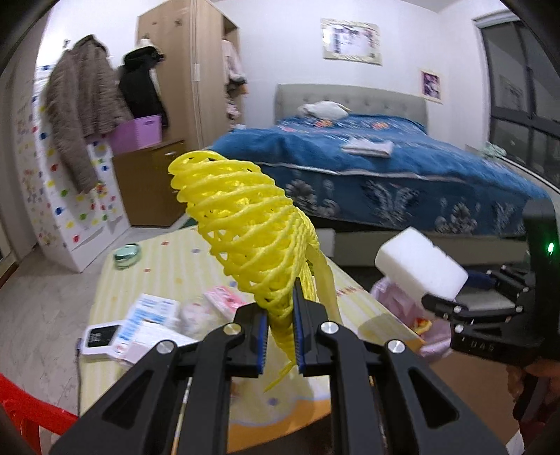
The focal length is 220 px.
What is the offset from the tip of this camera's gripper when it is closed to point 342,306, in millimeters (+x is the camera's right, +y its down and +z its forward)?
(88, 63, 152)

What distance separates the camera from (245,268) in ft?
0.272

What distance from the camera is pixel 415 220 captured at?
2.043ft

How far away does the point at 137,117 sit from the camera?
1.188 m

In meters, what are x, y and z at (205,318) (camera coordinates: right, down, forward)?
(-0.102, 0.114, 0.271)

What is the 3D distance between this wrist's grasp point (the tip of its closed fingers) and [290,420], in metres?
0.148

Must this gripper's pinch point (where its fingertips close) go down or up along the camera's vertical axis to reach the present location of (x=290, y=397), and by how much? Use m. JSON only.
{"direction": "down", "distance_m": 0.131}

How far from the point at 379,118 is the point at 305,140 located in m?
1.949

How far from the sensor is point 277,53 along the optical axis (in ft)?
6.252

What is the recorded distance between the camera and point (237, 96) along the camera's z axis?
216.4 cm

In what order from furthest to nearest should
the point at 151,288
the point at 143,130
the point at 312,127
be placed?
1. the point at 312,127
2. the point at 143,130
3. the point at 151,288

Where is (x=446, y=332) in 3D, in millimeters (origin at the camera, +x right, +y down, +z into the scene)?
(449, 256, 404)

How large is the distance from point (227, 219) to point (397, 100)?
284.6 centimetres

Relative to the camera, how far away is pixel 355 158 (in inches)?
22.57

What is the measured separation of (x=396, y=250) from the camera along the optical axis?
207 millimetres

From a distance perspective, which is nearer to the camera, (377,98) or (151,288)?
(151,288)

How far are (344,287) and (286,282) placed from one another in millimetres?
251

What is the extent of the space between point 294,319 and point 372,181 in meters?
0.599

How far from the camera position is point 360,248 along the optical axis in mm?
747

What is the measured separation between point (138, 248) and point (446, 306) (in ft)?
1.730

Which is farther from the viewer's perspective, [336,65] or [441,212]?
[336,65]

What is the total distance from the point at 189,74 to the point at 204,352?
69.28 inches

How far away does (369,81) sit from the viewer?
196.5cm

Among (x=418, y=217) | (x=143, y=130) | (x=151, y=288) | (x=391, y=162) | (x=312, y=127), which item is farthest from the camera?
(x=312, y=127)

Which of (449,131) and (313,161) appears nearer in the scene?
(313,161)

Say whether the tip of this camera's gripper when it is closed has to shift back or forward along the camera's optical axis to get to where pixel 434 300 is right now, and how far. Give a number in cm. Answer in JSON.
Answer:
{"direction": "forward", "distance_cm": 2.6}

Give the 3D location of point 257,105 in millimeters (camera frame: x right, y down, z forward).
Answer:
(-271, -1634, 2316)
